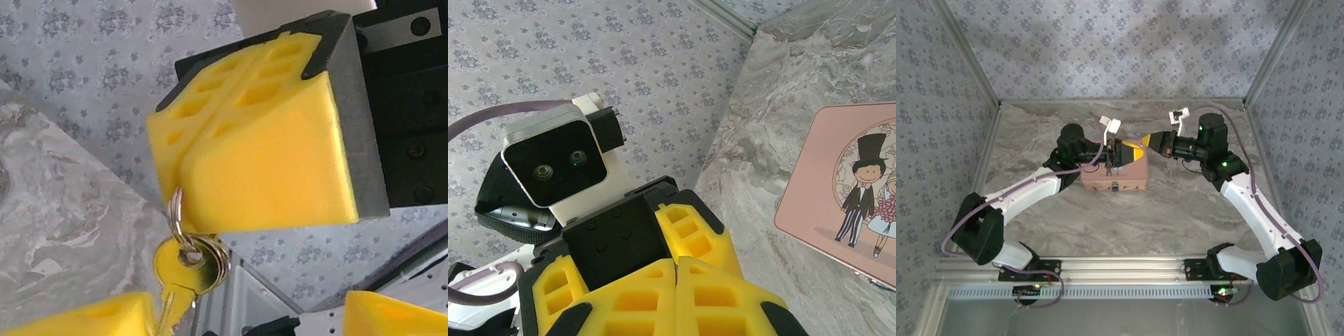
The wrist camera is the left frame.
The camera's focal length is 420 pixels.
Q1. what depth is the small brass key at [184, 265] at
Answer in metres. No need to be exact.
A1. It's roughly 0.09 metres from the lens.

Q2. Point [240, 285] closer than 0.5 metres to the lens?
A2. No.

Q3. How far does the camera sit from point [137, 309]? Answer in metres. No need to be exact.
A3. Depth: 0.08 metres.

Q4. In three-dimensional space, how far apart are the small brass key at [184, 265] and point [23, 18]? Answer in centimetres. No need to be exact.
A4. Around 66 centimetres.

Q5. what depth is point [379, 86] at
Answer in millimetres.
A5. Somewhere near 134 millimetres.

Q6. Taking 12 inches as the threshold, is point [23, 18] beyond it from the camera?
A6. Yes.

